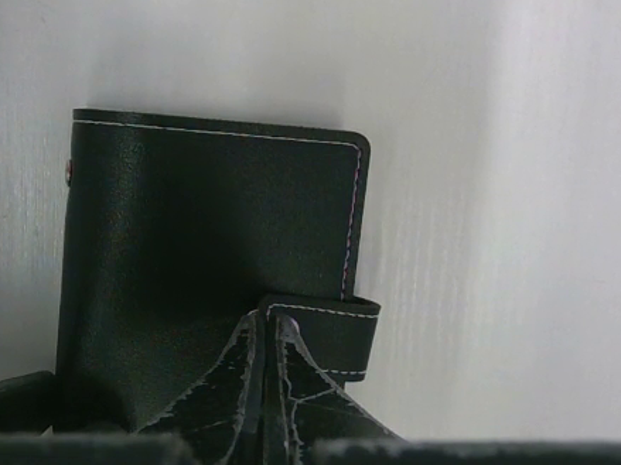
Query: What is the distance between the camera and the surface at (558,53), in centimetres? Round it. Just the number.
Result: 19
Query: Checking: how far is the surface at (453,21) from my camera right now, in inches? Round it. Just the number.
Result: 7
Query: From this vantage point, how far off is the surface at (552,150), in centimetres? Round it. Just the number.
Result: 19
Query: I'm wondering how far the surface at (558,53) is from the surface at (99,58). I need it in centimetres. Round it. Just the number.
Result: 13
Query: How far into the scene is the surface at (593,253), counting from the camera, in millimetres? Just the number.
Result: 204
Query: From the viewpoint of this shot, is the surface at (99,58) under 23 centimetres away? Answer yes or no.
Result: Yes.
